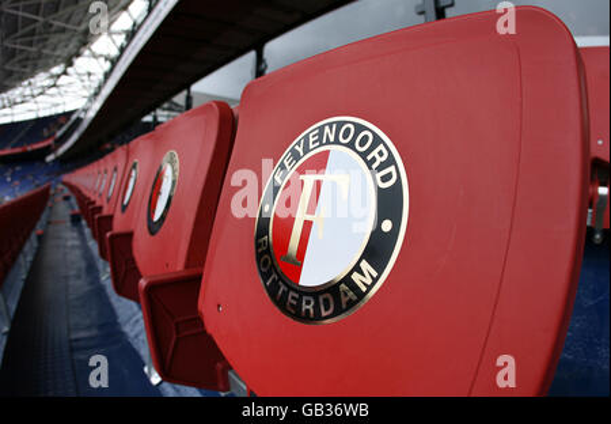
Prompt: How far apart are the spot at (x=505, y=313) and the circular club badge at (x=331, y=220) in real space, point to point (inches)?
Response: 5.4

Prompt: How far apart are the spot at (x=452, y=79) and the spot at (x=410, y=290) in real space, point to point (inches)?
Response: 5.7

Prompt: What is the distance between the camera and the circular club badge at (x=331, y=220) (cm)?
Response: 31.9

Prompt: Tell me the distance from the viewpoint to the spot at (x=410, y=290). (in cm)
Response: 26.7

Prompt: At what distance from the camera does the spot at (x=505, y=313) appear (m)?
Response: 0.229

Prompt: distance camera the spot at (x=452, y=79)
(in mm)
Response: 276

